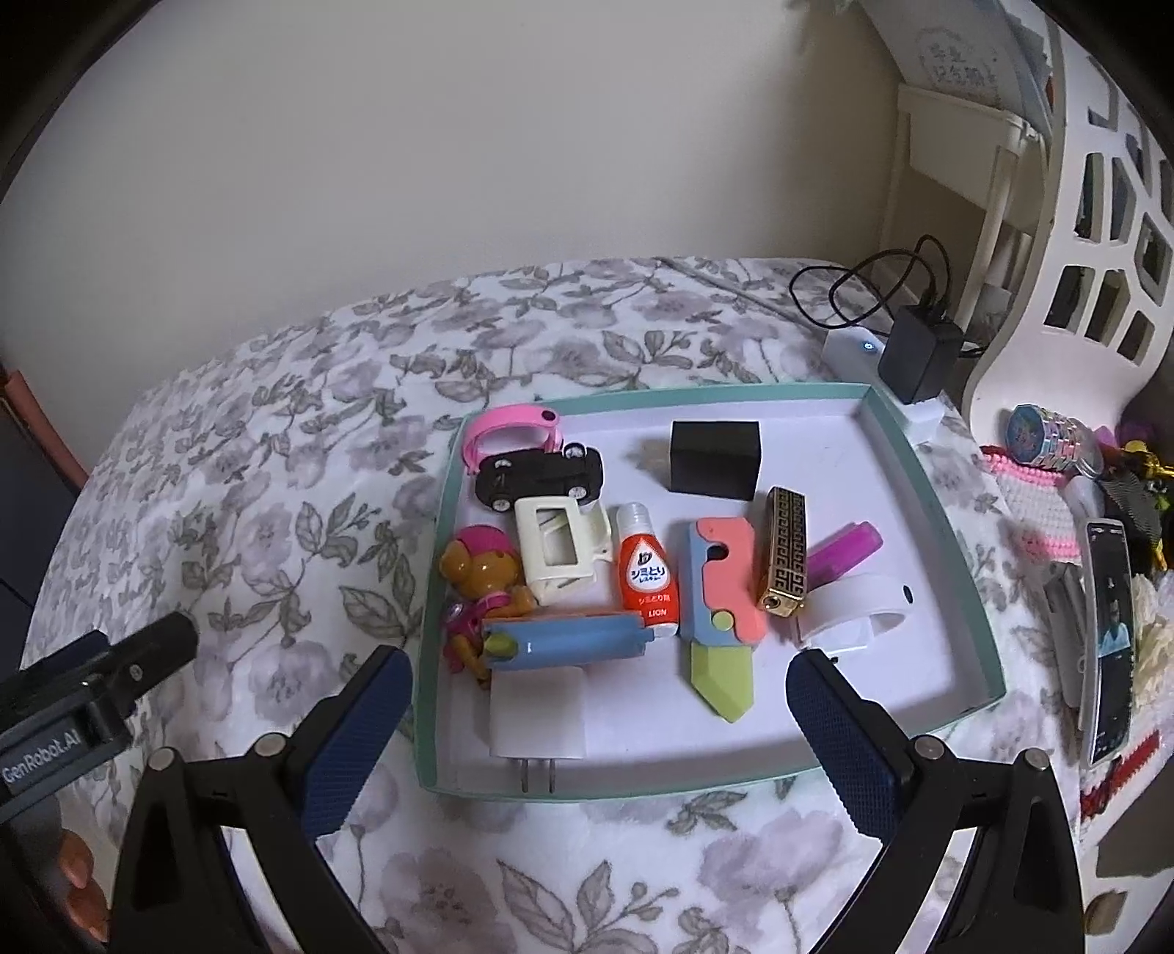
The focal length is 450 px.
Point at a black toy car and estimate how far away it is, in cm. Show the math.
Position in the image: (515, 475)
Edge pixels: (475, 483), (602, 471)
Size in the image = √((602 - 475)² + (483 - 471)²) = 128 px
Physical size ≈ 7.6 cm
Depth = focal length · physical size / size in the image = 450 · 7.6 / 128 = 26.7 cm
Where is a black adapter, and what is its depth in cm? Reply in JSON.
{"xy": [923, 349], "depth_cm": 22.8}
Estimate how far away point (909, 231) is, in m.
0.41
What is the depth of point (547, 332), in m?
0.39
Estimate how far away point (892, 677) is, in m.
0.19
